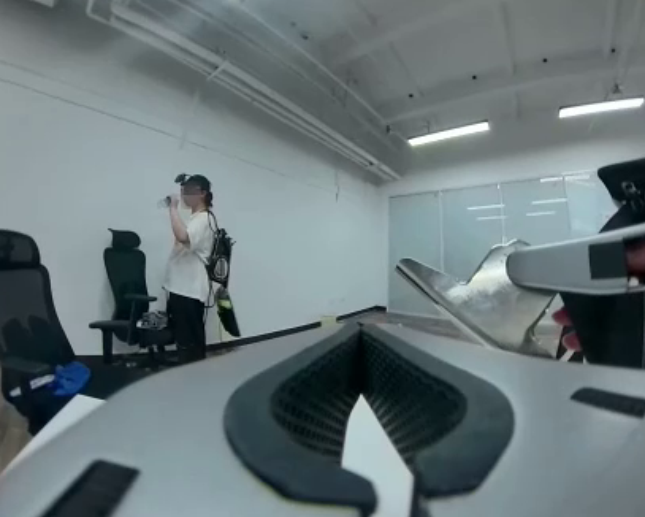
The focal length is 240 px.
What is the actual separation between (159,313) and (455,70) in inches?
172.04

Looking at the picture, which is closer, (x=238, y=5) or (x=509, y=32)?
(x=238, y=5)

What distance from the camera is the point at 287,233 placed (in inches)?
120.96

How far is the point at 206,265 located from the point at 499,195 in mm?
4140

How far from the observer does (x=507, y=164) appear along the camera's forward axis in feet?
9.999

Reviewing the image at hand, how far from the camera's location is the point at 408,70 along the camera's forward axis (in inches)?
99.21

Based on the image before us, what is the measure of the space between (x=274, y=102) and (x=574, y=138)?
4604mm

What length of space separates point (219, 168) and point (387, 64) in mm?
2582

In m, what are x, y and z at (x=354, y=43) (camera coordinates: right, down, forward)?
(0.310, -2.621, 2.183)

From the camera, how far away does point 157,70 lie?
1662mm

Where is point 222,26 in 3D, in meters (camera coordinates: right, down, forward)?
(-1.061, -2.122, 1.564)

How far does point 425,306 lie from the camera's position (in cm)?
408.7

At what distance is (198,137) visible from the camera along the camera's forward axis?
212.5 cm

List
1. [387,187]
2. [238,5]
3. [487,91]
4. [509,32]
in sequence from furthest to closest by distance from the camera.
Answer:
[387,187] > [487,91] > [509,32] > [238,5]

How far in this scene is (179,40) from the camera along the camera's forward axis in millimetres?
1332

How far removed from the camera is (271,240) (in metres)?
2.903

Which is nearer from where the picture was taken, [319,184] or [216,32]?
[216,32]

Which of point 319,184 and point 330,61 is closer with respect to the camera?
point 330,61

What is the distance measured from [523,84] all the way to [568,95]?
3.773 ft

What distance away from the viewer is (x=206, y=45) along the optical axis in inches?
70.15

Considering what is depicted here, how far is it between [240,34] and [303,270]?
2883mm

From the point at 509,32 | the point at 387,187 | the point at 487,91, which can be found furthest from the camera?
the point at 387,187

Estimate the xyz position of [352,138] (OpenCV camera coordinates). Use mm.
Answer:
(463, -1962, 3564)
